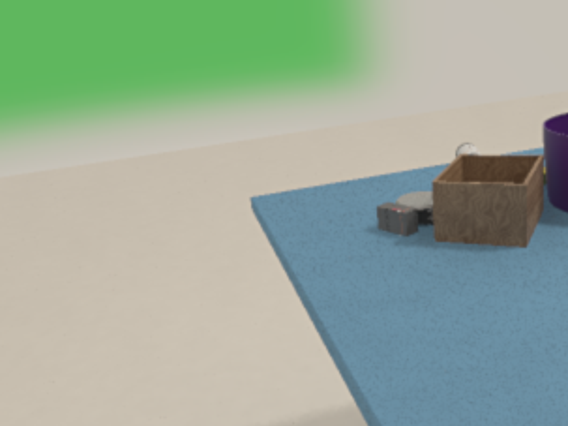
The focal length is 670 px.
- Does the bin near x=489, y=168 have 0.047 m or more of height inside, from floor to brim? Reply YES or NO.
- YES
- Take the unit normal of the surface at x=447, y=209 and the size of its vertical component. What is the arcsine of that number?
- Roughly 0 deg
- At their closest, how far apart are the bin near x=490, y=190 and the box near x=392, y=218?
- Roughly 0.037 m
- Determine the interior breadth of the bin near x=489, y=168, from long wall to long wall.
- Roughly 0.125 m
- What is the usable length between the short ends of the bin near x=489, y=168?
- Roughly 0.151 m
